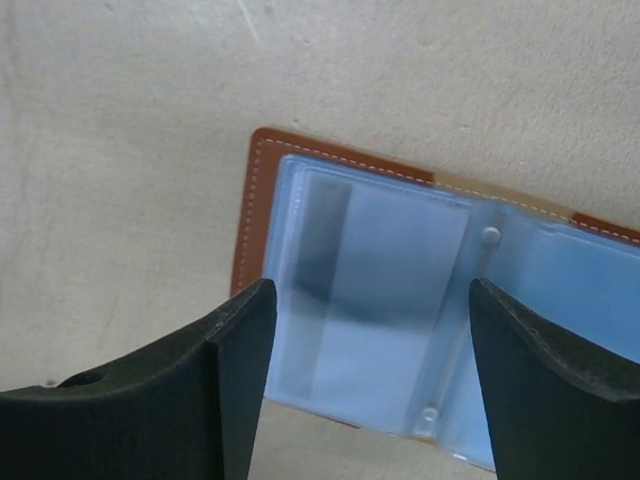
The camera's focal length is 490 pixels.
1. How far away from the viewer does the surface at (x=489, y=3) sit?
12.7 centimeters
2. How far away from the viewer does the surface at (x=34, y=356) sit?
22.3 centimeters
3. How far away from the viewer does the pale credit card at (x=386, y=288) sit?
16.3 centimeters
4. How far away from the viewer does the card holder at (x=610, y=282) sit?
14.3 centimeters
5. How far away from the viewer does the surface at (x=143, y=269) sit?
19.0 centimeters
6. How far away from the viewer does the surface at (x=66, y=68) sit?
16.8 centimeters
